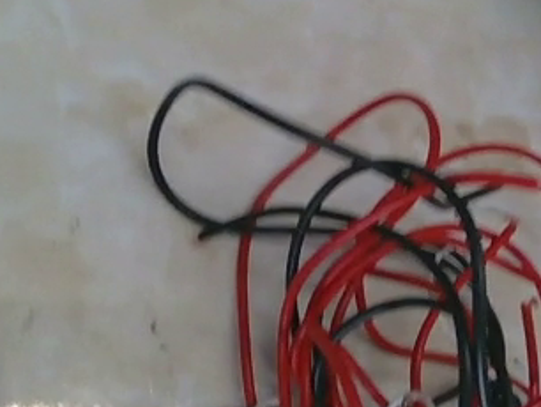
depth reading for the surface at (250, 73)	23.8 cm
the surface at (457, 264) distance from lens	22.6 cm
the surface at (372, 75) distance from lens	25.9 cm
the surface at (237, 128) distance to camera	23.1 cm
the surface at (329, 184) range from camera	22.2 cm
